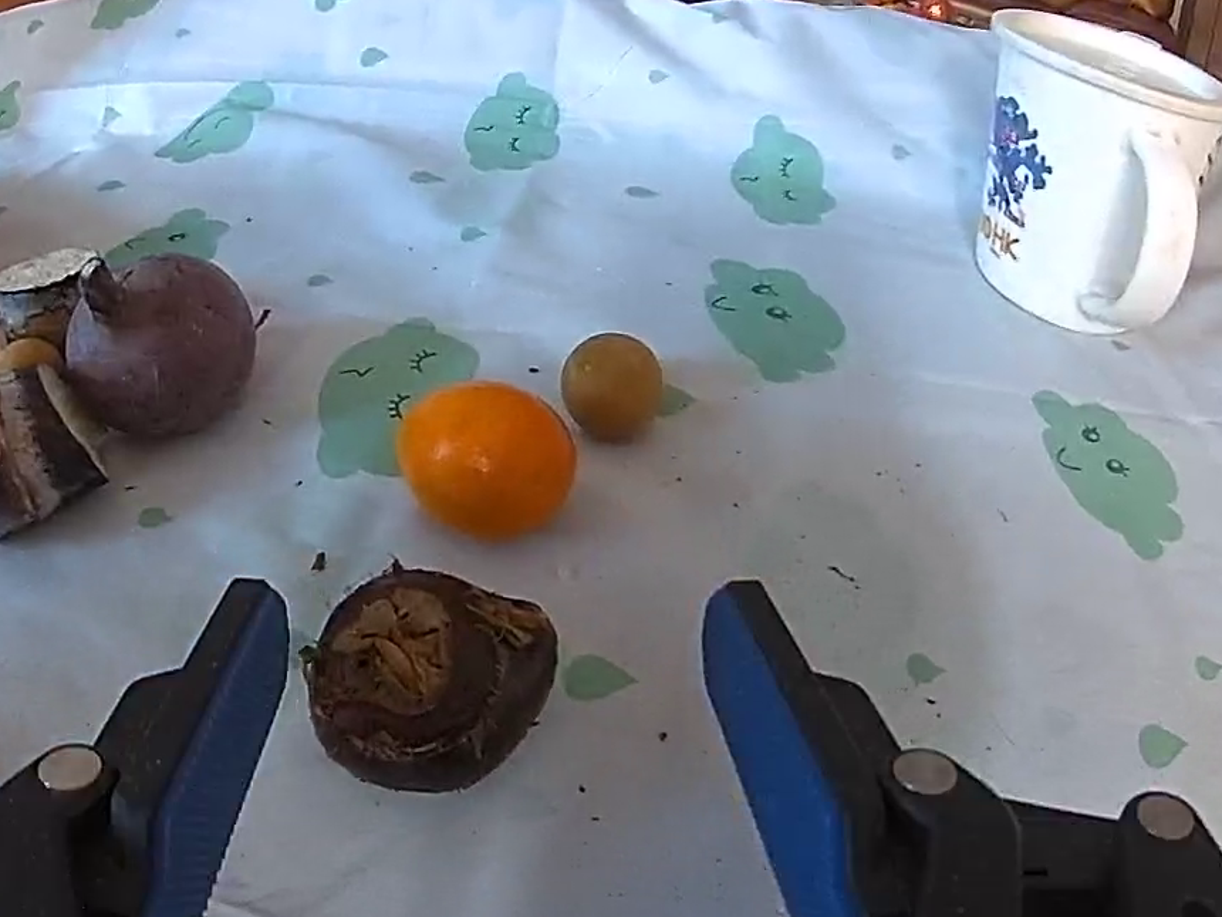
- depth from camera for the white mug at (1107, 132)
[centimetres]
- 21.6 centimetres
- How far off is the cloth at (452, 171) from the brown fruit at (610, 383)? [centimetres]
- 16.7 centimetres
- Do you know how wide the orange at (483, 454) is? [centimetres]
- 4.0 centimetres
